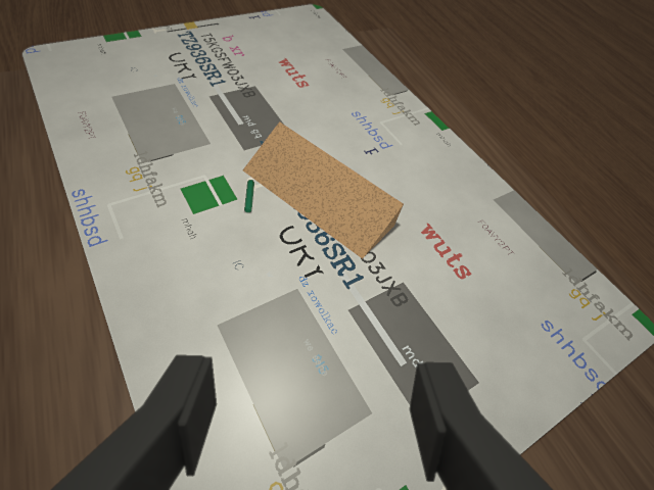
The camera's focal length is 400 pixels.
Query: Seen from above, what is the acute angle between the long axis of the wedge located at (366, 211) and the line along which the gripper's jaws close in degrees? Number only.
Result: 38
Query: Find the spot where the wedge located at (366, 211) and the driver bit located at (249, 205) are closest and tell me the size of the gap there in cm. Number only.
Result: 0.5
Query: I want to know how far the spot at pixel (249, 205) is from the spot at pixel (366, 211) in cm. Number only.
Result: 10.6
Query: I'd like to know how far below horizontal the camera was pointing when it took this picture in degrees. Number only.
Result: 55
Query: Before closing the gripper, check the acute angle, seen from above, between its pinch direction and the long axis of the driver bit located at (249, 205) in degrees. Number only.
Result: 87
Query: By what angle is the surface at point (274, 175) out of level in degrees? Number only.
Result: 31
